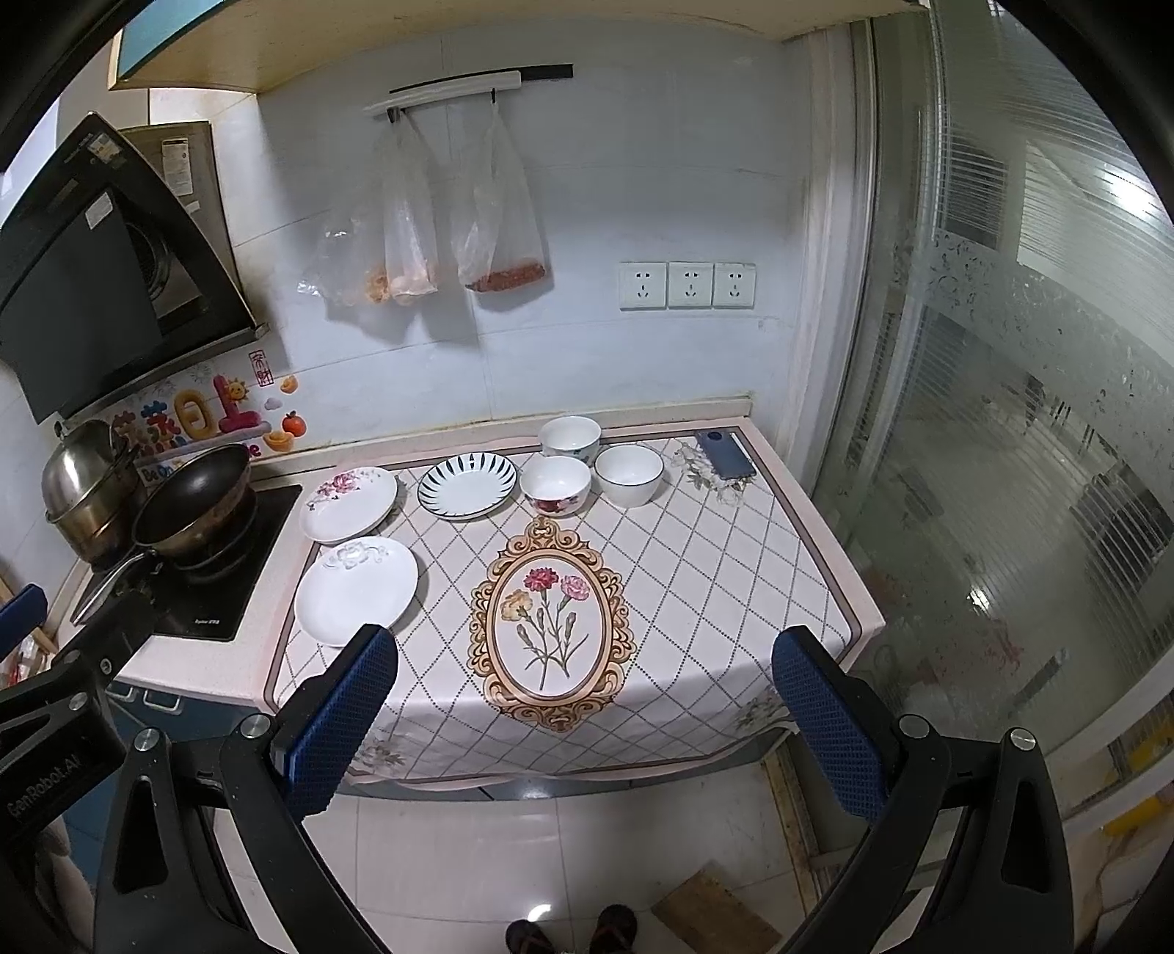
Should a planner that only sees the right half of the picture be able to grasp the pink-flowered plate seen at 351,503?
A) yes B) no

B

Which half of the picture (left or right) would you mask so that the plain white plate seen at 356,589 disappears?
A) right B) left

B

